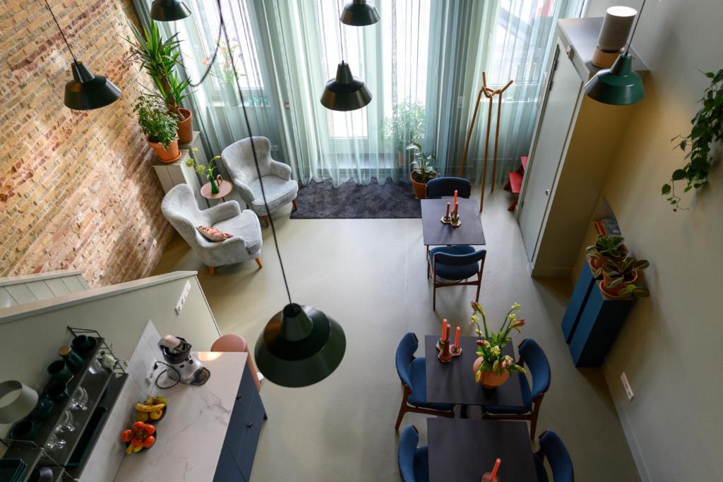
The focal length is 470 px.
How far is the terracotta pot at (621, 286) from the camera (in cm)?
374.4
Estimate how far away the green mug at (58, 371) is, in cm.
272.7
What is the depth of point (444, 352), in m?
3.72
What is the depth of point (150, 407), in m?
3.26
